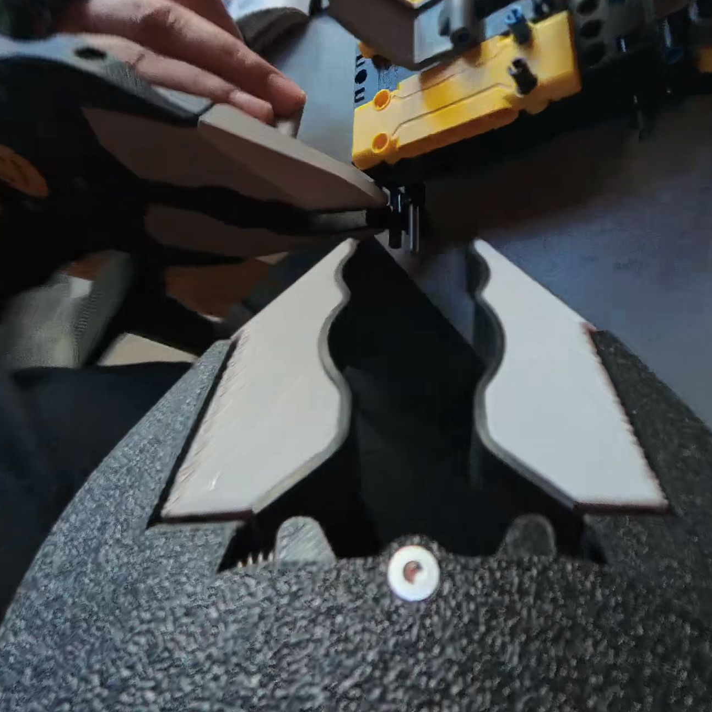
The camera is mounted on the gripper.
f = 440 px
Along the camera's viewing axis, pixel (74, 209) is 7.5 inches out.
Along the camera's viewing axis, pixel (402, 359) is 6.3 inches out.
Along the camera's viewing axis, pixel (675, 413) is 2.8 inches out.
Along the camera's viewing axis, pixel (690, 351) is 3.9 inches out.
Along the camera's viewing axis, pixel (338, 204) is 5.9 inches out.
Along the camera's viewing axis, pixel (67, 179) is 6.9 inches out.
